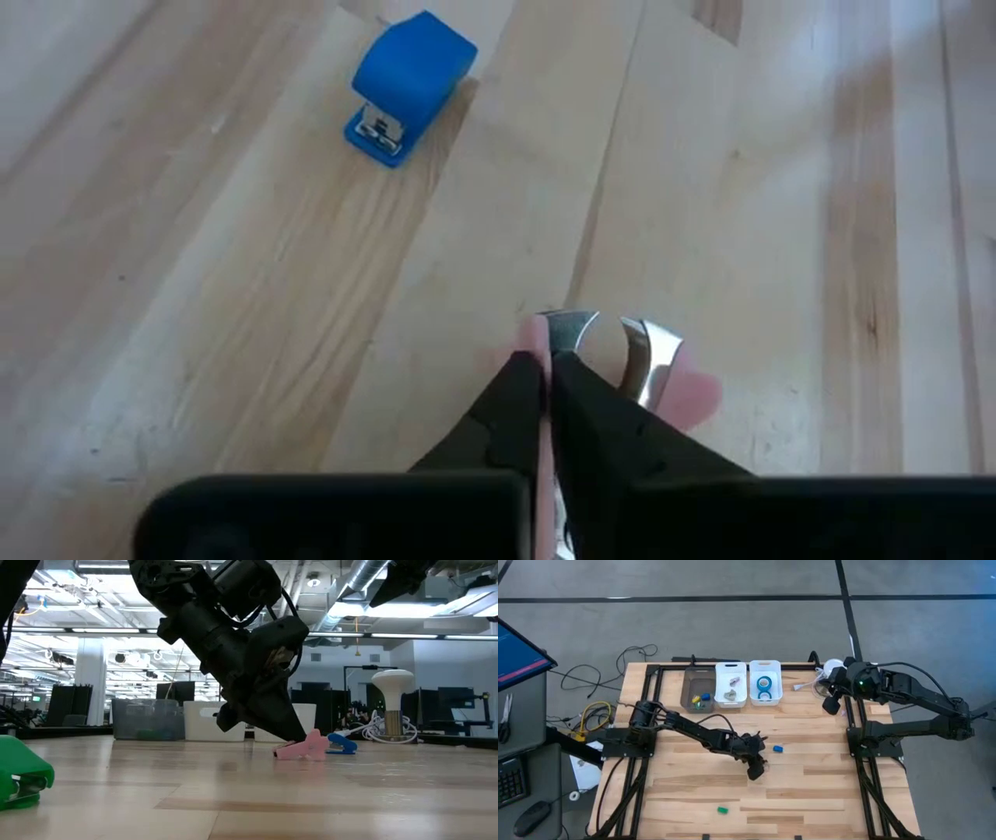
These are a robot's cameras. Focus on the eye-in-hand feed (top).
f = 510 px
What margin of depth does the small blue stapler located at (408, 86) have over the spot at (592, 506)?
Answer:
Around 0.038 m.
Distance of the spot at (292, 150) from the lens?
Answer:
Around 0.120 m.
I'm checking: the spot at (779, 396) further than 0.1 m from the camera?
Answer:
Yes.
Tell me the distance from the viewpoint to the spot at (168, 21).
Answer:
Around 0.118 m.
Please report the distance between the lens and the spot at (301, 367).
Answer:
Around 0.108 m.
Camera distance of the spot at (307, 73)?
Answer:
Around 0.127 m.
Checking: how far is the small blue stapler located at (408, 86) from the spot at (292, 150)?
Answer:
Around 0.033 m.
